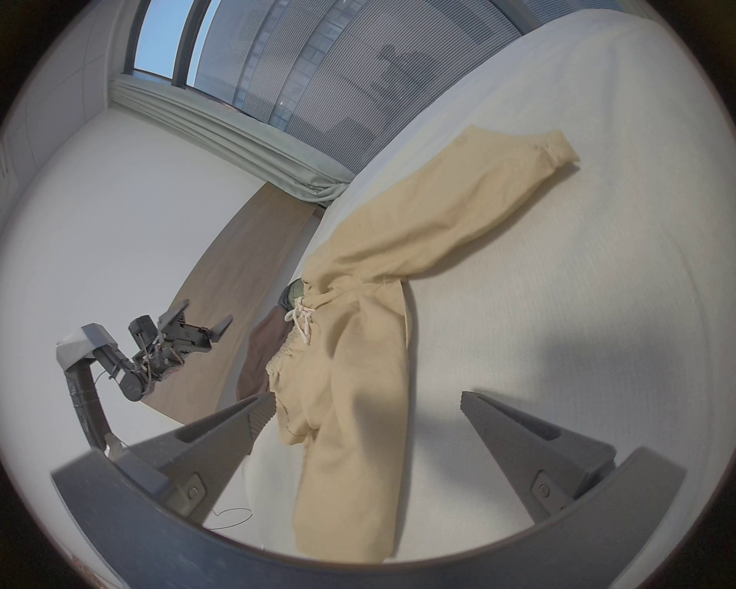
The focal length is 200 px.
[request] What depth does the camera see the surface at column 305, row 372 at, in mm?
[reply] 190
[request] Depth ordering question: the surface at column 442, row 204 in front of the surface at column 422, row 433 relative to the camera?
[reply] No.
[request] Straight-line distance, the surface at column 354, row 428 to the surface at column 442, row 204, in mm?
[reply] 178
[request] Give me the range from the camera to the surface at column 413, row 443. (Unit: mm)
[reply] 105
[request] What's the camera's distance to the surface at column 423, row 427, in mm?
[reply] 107
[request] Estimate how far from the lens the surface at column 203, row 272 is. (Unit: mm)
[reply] 809
